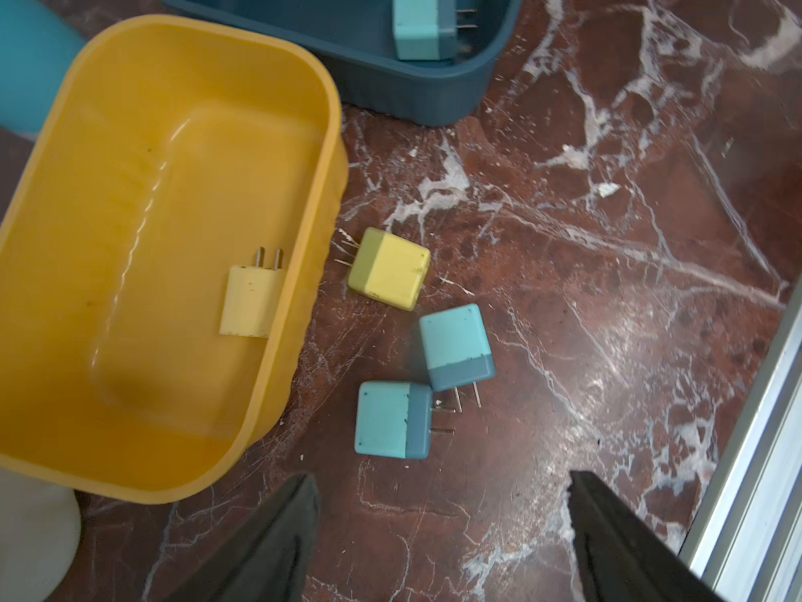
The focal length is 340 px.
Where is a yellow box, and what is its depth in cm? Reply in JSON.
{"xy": [326, 155], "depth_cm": 18.8}
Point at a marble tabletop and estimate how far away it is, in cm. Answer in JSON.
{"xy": [613, 312], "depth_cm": 24.2}
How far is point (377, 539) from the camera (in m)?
0.220
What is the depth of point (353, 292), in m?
0.244
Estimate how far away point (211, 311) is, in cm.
23.7
